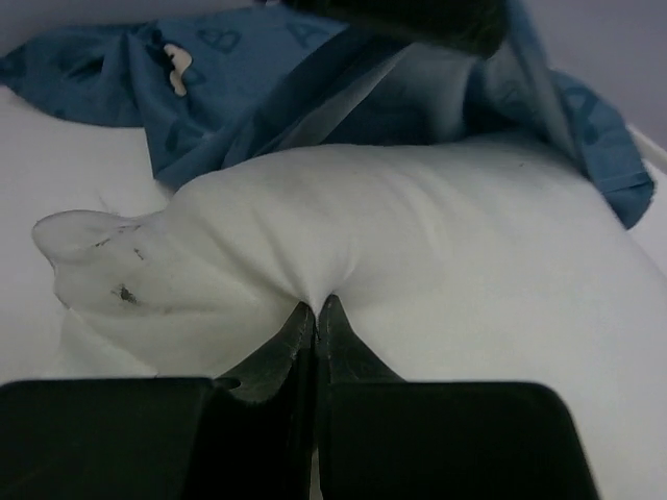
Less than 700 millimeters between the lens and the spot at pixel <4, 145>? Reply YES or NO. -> YES.
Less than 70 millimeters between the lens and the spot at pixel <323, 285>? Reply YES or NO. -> NO.
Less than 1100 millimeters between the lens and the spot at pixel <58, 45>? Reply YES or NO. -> YES.
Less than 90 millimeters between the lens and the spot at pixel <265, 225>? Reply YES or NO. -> NO.
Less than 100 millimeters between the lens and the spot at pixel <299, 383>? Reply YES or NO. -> YES.
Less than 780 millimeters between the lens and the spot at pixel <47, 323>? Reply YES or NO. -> YES.
